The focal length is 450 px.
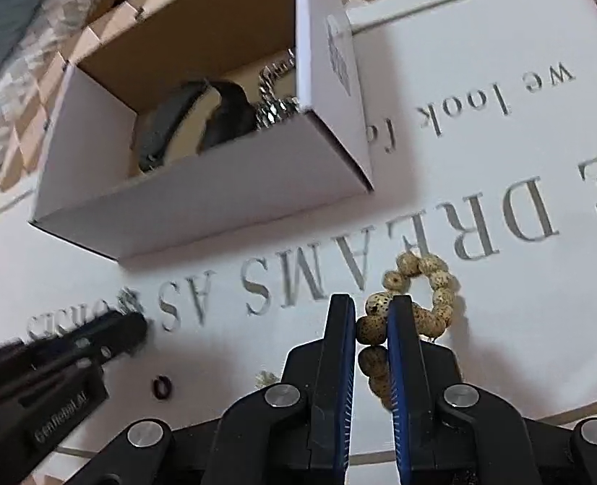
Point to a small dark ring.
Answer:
(162, 388)

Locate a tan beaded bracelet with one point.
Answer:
(417,282)

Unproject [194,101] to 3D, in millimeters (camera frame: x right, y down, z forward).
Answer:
(-56, -72, 221)

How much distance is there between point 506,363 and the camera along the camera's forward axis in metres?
0.159

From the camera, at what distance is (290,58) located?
0.254 m

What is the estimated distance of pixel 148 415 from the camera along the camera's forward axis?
0.233 metres

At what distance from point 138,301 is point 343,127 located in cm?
16.7

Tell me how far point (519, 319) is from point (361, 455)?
0.288 feet

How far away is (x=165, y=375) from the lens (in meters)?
0.235

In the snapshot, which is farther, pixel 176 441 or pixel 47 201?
pixel 47 201

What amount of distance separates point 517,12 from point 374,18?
0.283 feet

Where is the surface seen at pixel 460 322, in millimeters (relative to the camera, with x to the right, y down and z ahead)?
(65, 34, 173)

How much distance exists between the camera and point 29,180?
38.7 centimetres

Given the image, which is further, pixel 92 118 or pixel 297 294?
pixel 92 118

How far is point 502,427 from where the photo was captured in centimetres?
6.4

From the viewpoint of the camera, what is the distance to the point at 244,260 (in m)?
0.232

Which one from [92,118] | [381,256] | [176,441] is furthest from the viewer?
[92,118]

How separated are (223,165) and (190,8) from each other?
122 millimetres

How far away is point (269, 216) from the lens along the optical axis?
22.6cm
